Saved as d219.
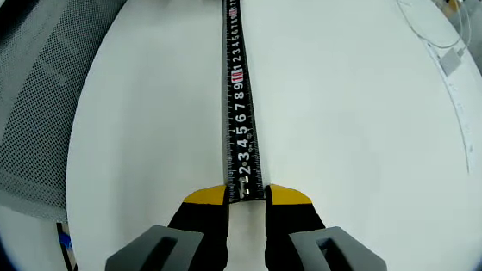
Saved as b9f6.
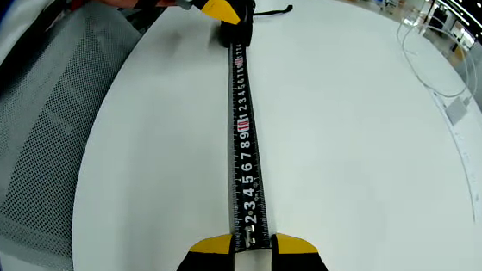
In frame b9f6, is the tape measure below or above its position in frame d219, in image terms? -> below
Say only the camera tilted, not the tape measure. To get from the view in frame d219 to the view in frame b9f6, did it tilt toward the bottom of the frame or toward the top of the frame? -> toward the top of the frame
